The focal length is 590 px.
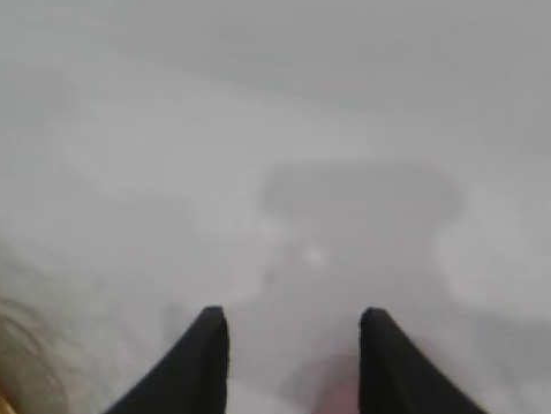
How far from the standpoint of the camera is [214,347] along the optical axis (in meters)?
0.103

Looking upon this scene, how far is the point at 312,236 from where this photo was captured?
0.768 feet

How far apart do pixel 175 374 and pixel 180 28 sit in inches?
7.30

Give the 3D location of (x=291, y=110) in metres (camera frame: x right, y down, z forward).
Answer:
(0.006, -0.039, 0.237)

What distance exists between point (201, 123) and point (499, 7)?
12.5 centimetres

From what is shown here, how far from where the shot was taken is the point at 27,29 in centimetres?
26.1

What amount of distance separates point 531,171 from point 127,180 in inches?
6.30

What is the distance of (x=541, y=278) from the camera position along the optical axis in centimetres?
21.9

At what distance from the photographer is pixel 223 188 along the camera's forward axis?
0.791ft

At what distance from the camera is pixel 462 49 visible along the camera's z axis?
0.225 meters

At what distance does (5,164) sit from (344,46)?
152mm

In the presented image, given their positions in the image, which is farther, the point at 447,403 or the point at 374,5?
the point at 374,5

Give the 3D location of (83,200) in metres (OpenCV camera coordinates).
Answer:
(-0.080, -0.003, 0.252)

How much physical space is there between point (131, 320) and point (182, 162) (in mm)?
69

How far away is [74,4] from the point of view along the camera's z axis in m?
0.257

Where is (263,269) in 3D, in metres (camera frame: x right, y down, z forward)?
(-0.005, 0.025, 0.238)

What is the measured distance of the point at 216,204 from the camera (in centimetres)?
24.1

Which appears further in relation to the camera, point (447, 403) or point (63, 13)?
point (63, 13)

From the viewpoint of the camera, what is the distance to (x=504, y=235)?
0.221m
